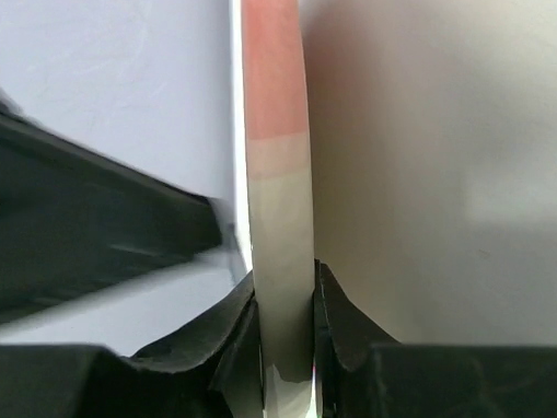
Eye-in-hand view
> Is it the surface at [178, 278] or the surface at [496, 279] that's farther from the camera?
The surface at [178, 278]
